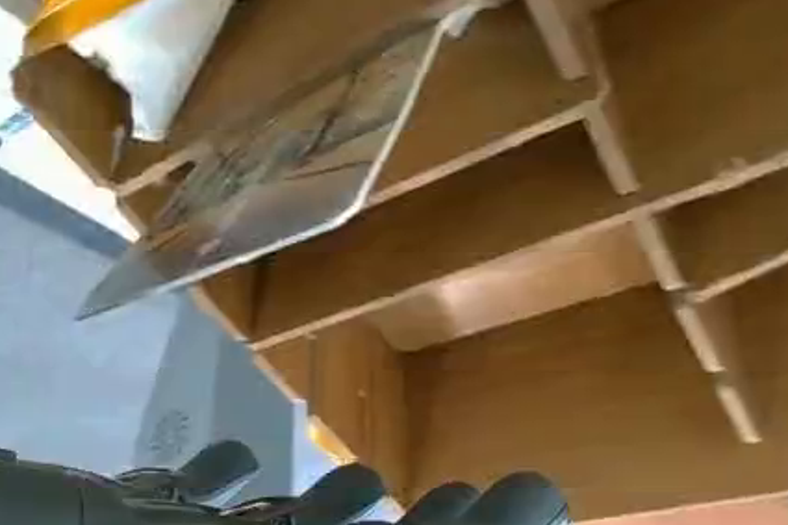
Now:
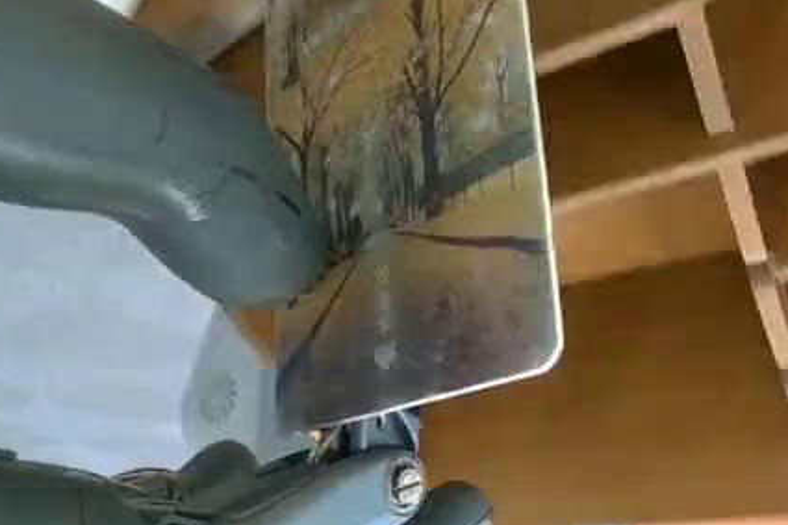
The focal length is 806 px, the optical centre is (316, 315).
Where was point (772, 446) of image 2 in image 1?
[714, 438]
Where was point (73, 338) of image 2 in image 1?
[25, 382]
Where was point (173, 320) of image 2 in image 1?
[127, 359]
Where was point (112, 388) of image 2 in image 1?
[66, 432]
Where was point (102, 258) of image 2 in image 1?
[53, 299]
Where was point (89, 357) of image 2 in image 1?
[42, 400]
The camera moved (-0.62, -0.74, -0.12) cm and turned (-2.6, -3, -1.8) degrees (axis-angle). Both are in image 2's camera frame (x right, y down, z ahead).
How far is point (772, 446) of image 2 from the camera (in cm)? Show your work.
Same point in image 1: (714, 438)
Lens distortion: small
Without the rotation = (714, 438) rotated by (2.6, 3, 1.8) degrees = (762, 417)
Shift in y = 417 - 446 = -29 px
Pixels from centre = 417 - 315 = 102 px
Depth = (focal length · move down - pixels from centre · move ahead) / shift = (806 · (-0.74) - 102 · (-0.12)) / (-29) = (-596.44 - (-12.24)) / (-29) = -584.2 / (-29) = 20.1 cm
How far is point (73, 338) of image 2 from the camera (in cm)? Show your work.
Same point in image 1: (25, 382)
Lens distortion: small
Without the rotation = (25, 382) rotated by (2.6, 3, 1.8) degrees = (71, 336)
Shift in x = 71 - 73 = -2 px, too small to triangulate
Depth by eye ≈ 267.0 cm
